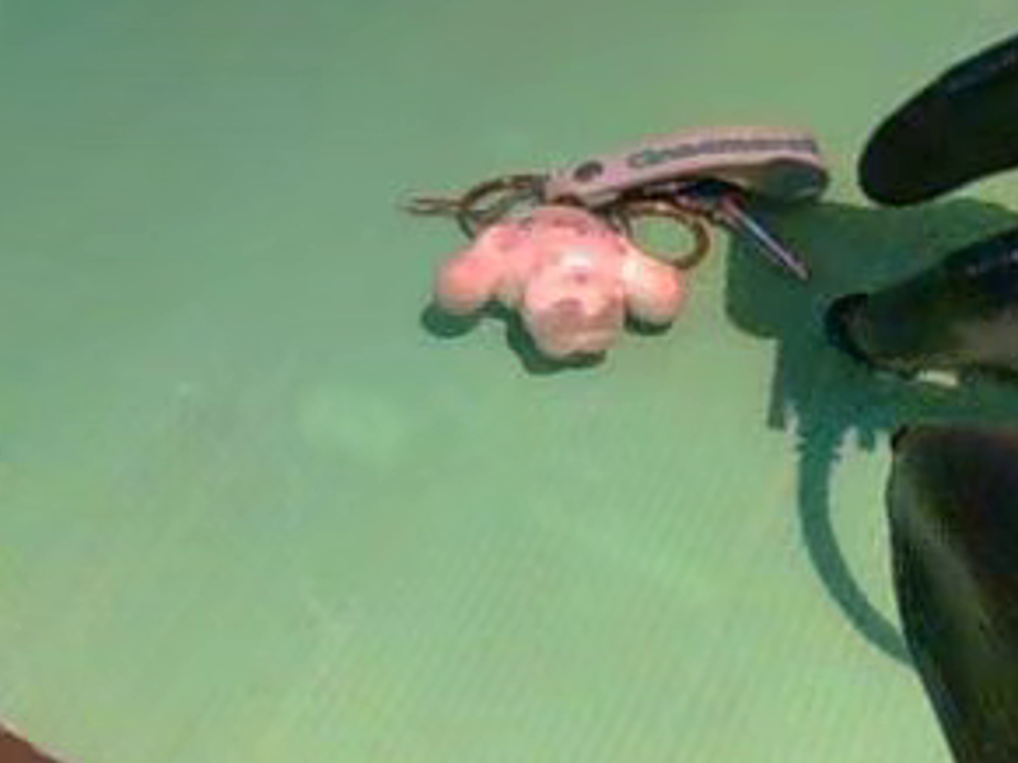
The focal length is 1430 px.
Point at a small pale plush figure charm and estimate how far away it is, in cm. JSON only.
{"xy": [554, 264], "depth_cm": 31.7}
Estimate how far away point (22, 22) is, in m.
0.415
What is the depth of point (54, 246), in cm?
35.1
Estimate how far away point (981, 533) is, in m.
0.090
